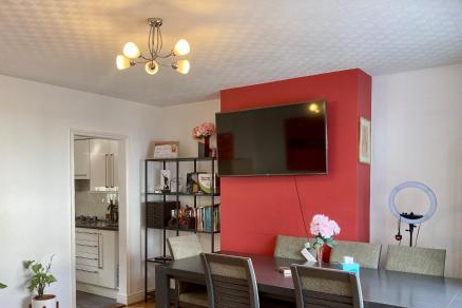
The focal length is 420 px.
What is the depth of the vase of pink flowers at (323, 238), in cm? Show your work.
Opposite edges: (334, 219), (317, 262)
True size ≈ 33.1 cm
Size in the image = sqrt((334 - 317)^2 + (262 - 219)^2) = 46 px
Depth = focal length * true size / size in the image = 420 * 33.1 / 46 = 302.2 cm
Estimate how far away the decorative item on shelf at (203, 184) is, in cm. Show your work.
Opposite edges: (186, 183), (219, 183)
True size ≈ 36.9 cm
Size in the image = 219 - 186 = 33 px
Depth = focal length * true size / size in the image = 420 * 36.9 / 33 = 469.6 cm
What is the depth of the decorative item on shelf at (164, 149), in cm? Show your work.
Opposite edges: (153, 149), (178, 149)
True size ≈ 29.8 cm
Size in the image = 178 - 153 = 25 px
Depth = focal length * true size / size in the image = 420 * 29.8 / 25 = 500.6 cm
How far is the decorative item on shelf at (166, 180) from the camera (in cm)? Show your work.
Opposite edges: (165, 169), (166, 191)
True size ≈ 26.2 cm
Size in the image = sqrt((166 - 165)^2 + (191 - 169)^2) = 22 px
Depth = focal length * true size / size in the image = 420 * 26.2 / 22 = 500.2 cm
